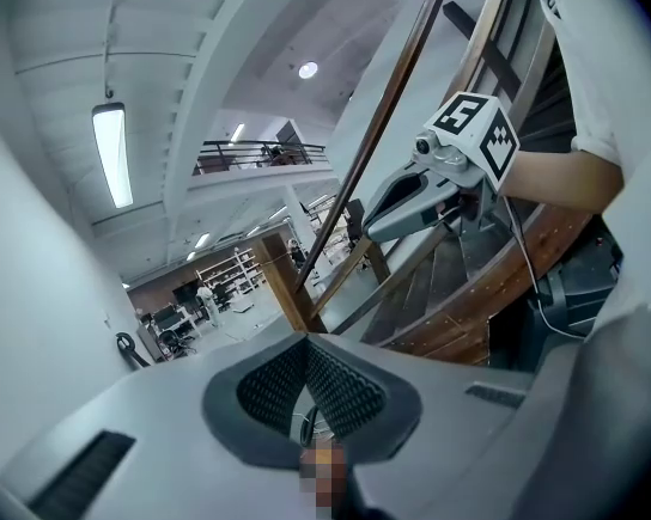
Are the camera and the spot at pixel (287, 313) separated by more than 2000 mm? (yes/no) No.
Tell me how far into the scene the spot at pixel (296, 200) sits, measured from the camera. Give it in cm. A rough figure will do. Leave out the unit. 403
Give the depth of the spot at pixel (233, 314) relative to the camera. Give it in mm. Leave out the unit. 5300
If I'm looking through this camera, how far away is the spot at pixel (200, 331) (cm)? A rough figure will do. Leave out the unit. 490
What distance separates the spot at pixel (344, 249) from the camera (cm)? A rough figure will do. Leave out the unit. 500
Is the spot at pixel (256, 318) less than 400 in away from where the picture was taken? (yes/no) Yes.
